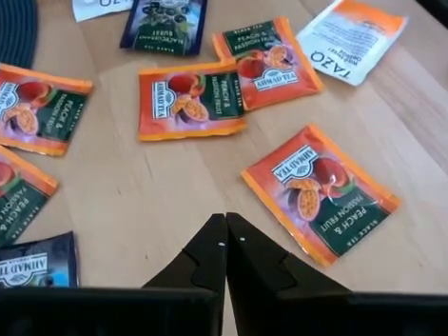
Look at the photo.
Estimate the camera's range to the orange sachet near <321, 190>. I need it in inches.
7.5
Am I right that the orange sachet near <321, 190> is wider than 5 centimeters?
yes
